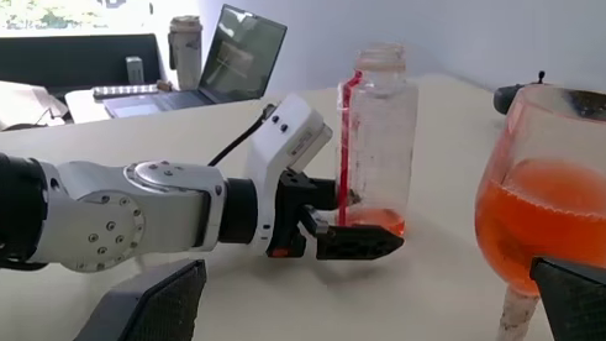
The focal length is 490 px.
Query: Is the drink at 551,206 the wrong answer to 'which is more to the left in this image, the drink at 551,206 or the bottle at 378,99?'
Result: Yes
Query: If a person looks straight into the lens, is the drink at 551,206 on their right side relative to the bottle at 378,99?
Result: No
Query: Is `depth(the bottle at 378,99) - depth(the drink at 551,206)` positive or negative?
Result: Positive
